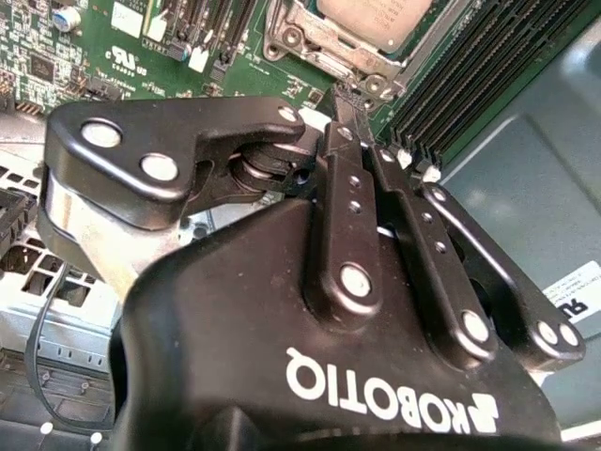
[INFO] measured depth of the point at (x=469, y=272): 100 mm
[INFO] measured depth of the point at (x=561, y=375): 123 mm
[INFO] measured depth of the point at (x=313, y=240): 71 mm
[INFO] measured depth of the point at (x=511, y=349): 83 mm
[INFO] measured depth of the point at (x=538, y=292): 91 mm
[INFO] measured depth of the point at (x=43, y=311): 203 mm
